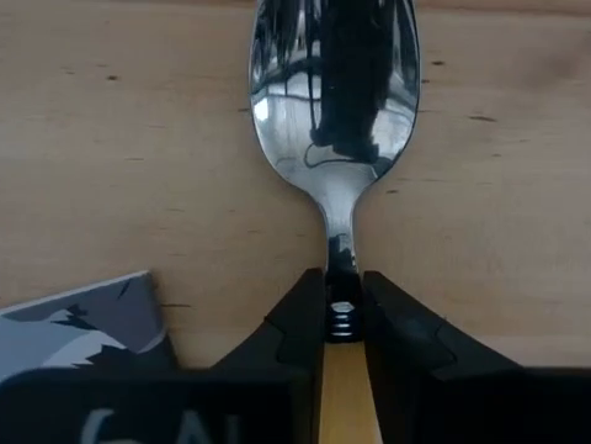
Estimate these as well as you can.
What distance separates point x=282, y=40 from the camera, in inches? Reply in plain English.
Answer:
It's roughly 3.5in from the lens.
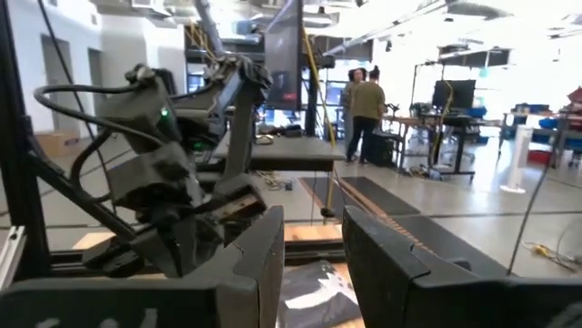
What distance separates point x=32, y=61 from the camera, in inches? Reply in plain English.
Answer:
It's roughly 158.3in from the lens.
